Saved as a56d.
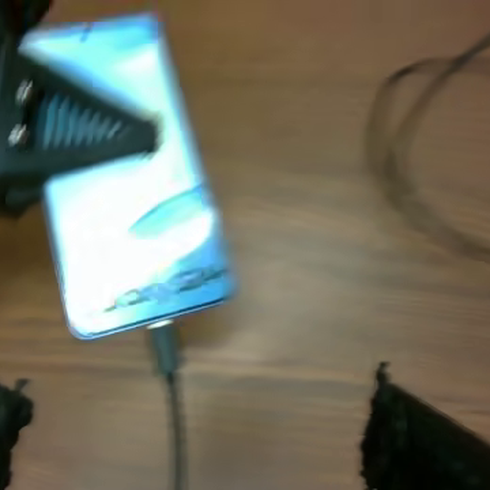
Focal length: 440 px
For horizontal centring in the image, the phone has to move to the right.
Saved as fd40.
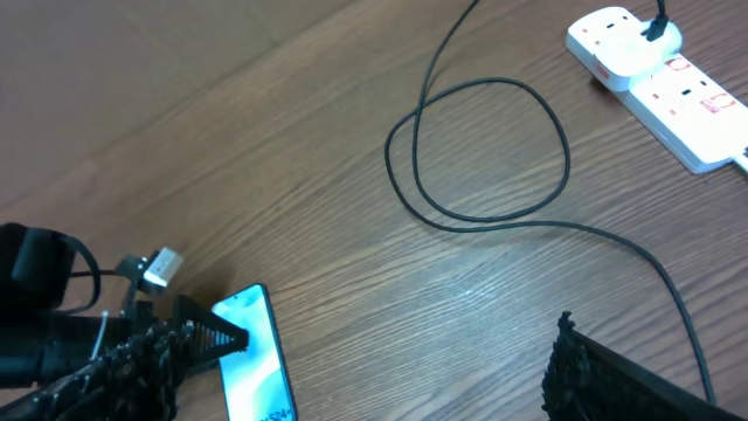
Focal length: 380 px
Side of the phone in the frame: left.
